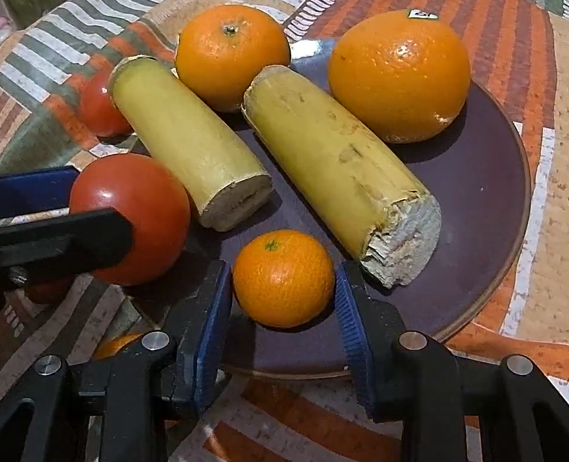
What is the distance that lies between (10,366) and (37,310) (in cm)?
3.5

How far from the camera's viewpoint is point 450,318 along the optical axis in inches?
4.09

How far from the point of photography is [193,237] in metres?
0.16

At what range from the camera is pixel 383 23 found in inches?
5.20

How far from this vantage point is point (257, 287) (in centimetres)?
10.9

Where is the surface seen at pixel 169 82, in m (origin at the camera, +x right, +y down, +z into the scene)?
(-0.056, -0.071, 0.159)

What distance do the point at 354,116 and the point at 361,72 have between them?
19 millimetres

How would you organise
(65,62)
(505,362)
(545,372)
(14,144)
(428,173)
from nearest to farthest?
1. (505,362)
2. (545,372)
3. (428,173)
4. (14,144)
5. (65,62)

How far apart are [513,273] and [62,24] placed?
0.41 metres

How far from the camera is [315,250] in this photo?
114mm

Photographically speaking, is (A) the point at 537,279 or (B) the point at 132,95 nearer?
(A) the point at 537,279

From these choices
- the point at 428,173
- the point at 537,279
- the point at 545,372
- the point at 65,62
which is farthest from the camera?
the point at 65,62

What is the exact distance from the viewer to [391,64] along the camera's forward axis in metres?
0.13

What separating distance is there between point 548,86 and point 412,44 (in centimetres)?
10.4

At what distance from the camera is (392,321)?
3.48 inches

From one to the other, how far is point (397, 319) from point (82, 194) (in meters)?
0.10

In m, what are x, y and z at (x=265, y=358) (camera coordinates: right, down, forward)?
(-0.006, 0.042, 0.113)

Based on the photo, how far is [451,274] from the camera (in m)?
0.12

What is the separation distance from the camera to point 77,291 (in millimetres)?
154

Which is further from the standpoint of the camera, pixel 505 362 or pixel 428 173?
pixel 428 173

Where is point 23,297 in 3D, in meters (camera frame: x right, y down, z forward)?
(-0.139, 0.041, 0.156)

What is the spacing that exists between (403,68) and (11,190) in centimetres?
16.4

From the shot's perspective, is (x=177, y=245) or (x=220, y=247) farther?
(x=220, y=247)
